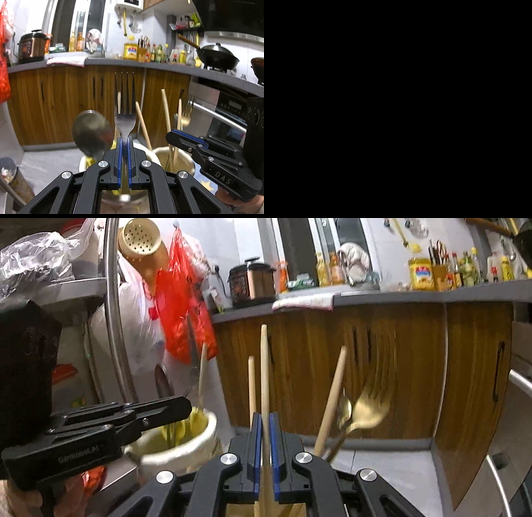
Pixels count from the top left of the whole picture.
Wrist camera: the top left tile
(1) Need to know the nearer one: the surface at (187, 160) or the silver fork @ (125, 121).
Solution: It looks like the silver fork @ (125, 121) is nearer.
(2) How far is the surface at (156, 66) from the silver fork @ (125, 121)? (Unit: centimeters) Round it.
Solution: About 79 cm apart.
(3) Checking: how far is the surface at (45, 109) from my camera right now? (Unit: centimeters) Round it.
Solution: The camera is 75 cm from the surface at (45, 109).
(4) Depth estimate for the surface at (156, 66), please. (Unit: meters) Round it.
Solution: Roughly 0.84 m from the viewpoint.
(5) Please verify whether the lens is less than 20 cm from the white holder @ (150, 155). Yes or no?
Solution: Yes.
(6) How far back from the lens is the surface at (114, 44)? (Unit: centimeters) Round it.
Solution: Estimated at 132 cm.
